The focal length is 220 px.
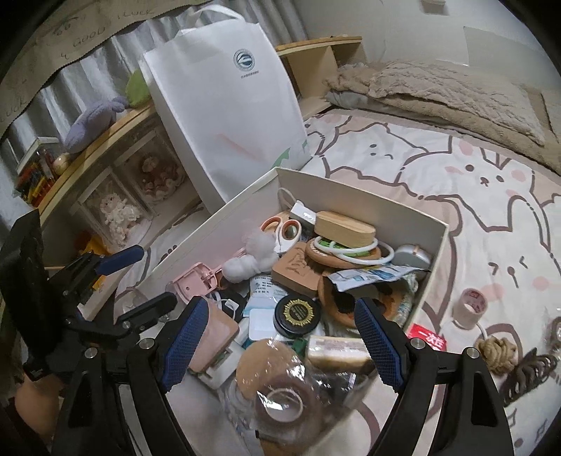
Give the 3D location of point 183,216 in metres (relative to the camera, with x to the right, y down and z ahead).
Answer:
(-0.246, -0.063, 0.497)

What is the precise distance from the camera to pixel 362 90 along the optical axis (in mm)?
610

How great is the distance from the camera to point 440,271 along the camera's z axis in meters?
0.254

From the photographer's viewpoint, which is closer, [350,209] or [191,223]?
[350,209]

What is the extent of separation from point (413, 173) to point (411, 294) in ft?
1.014

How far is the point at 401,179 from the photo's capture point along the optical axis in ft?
1.278

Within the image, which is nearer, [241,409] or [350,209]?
[241,409]

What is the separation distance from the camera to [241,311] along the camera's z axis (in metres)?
0.249

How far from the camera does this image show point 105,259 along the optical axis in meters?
0.169

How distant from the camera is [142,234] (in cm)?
50.3

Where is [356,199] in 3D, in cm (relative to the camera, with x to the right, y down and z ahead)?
(9.3, -5.3, 25.9)

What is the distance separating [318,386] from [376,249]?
18.0cm

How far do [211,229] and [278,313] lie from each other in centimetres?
15.0

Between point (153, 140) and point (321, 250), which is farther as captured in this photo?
point (153, 140)

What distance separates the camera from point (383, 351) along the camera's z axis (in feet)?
0.245

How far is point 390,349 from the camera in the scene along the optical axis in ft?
0.228

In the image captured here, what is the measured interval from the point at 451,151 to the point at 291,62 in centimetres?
83.0
